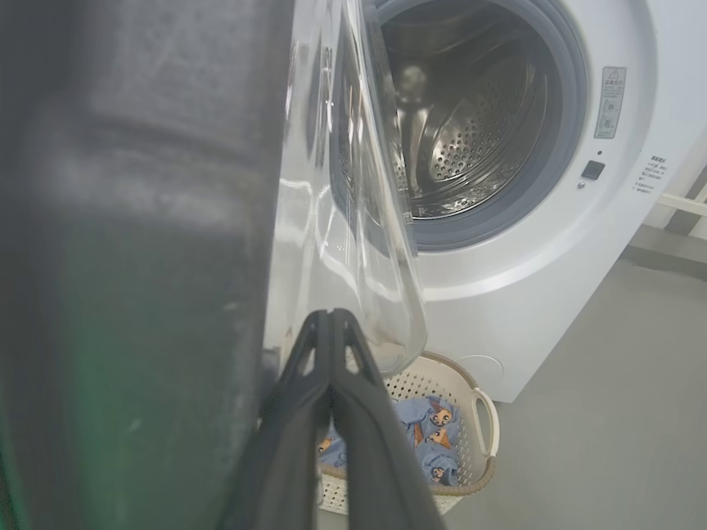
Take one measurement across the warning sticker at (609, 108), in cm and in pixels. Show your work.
Actual span: about 7.9 cm
Opposite edges: (606, 138), (615, 67)
Span in the image = sqrt((615 - 606)^2 + (138 - 67)^2) = 72 px
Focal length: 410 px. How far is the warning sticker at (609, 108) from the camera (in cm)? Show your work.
Depth = focal length * actual span / span in the image = 410 * 7.9 / 72 = 45.0 cm
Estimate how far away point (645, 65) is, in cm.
42.2
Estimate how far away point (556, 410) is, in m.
0.749
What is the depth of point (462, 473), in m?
0.514
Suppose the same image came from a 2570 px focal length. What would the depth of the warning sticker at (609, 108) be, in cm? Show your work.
Depth = focal length * actual span / span in the image = 2570 * 7.9 / 72 = 282.0 cm
